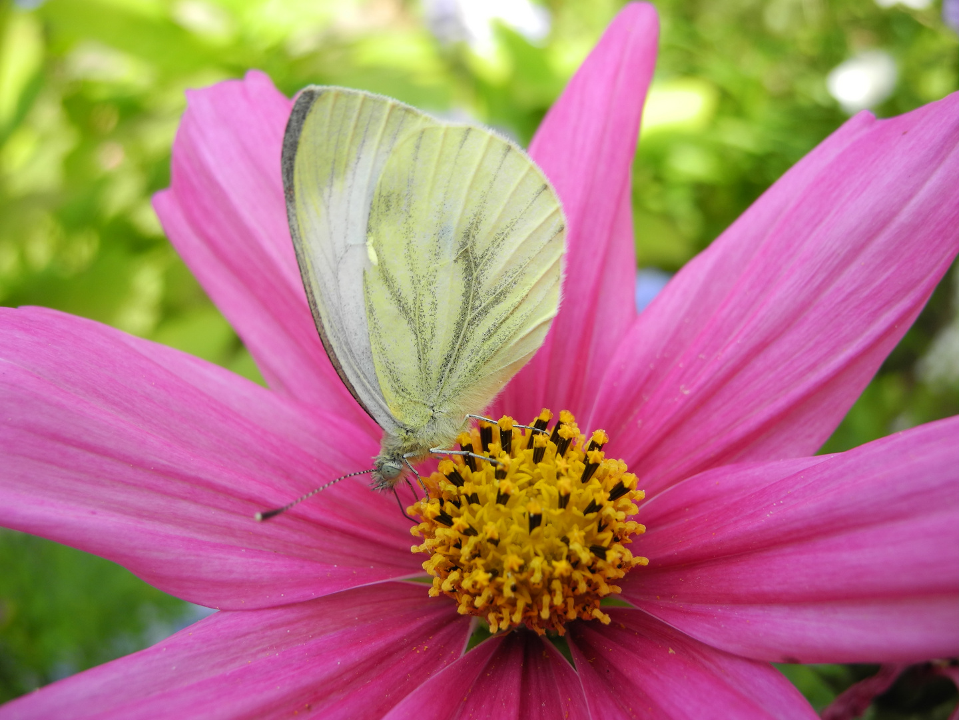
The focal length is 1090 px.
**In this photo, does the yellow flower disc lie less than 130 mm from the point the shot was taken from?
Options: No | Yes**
Yes

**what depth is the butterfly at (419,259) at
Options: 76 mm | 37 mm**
76 mm

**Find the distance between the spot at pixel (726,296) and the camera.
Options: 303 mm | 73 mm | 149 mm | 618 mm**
73 mm

